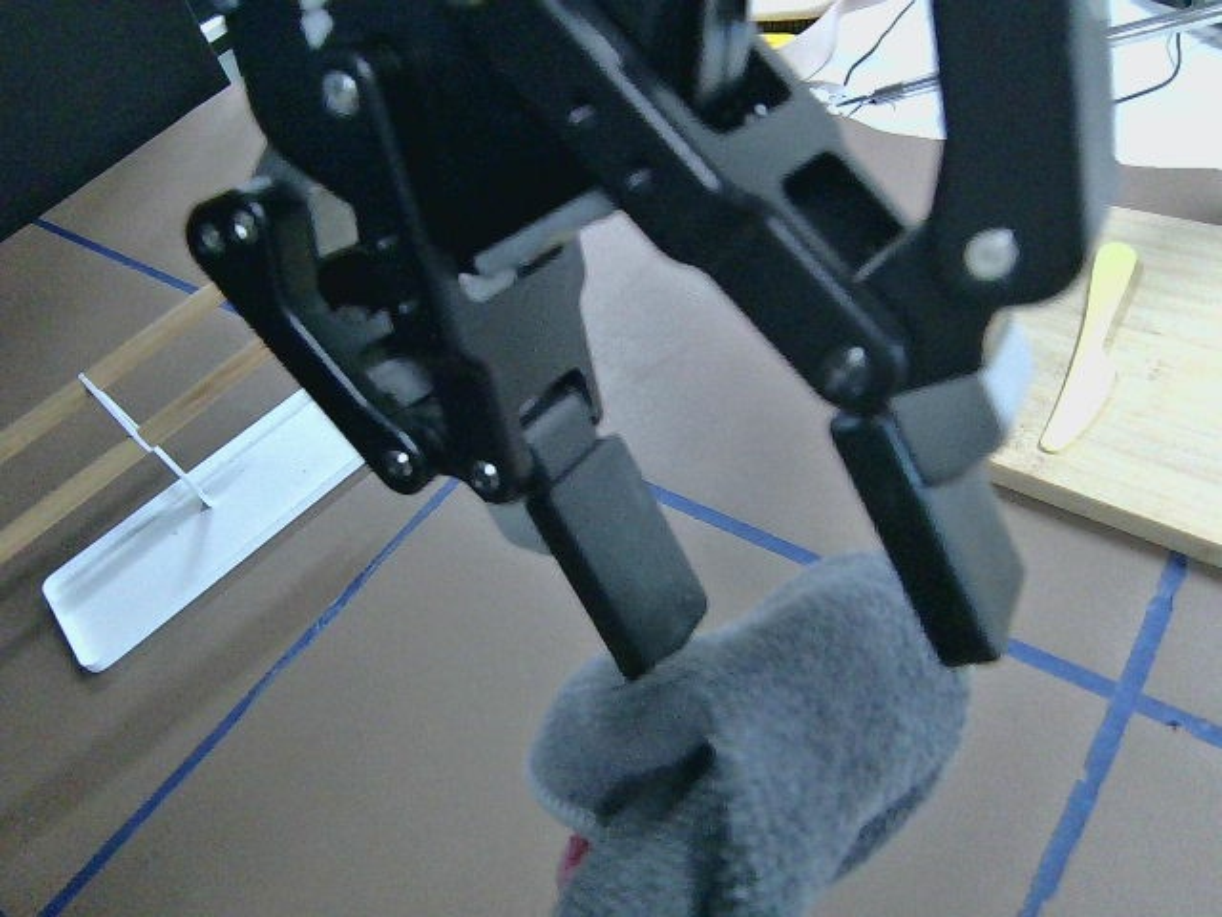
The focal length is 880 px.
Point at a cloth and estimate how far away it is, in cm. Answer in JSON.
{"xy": [728, 782], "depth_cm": 15.2}
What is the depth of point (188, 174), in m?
1.039
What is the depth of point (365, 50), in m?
0.125
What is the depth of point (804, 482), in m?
0.524
